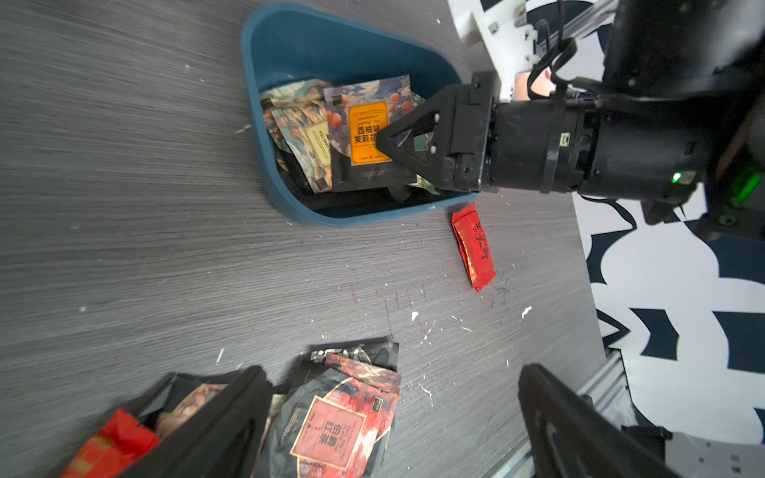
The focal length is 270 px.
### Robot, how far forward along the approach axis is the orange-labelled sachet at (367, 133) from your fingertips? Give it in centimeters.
Looks like 18.2 centimeters.

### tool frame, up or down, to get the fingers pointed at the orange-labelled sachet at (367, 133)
Move up.

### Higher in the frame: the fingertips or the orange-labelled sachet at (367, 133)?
In the frame, the orange-labelled sachet at (367, 133) appears higher than the fingertips.

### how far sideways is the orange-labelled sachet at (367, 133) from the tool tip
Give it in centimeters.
Roughly 1.7 centimeters left.

